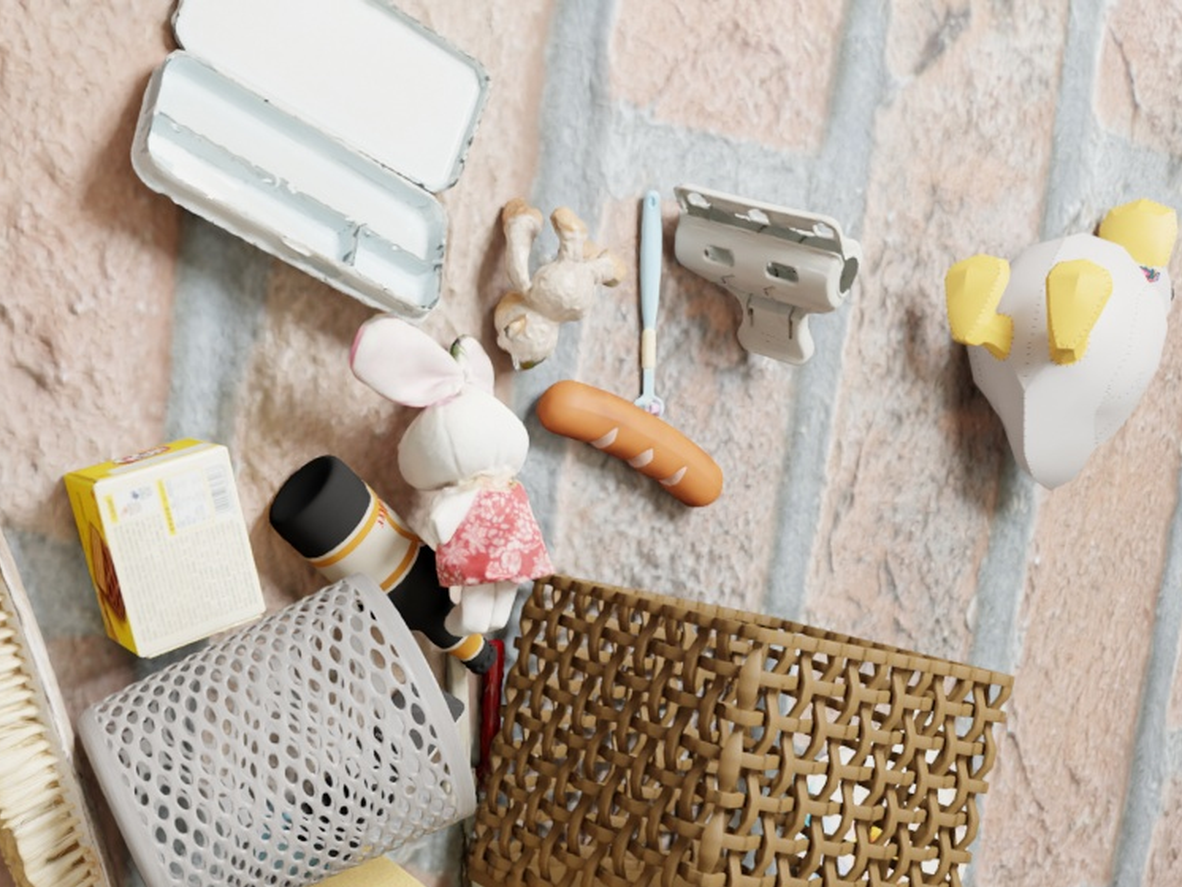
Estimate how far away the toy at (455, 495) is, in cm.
88.6
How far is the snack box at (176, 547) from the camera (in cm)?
84.2
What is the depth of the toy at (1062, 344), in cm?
115.0
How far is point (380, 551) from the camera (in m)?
0.893
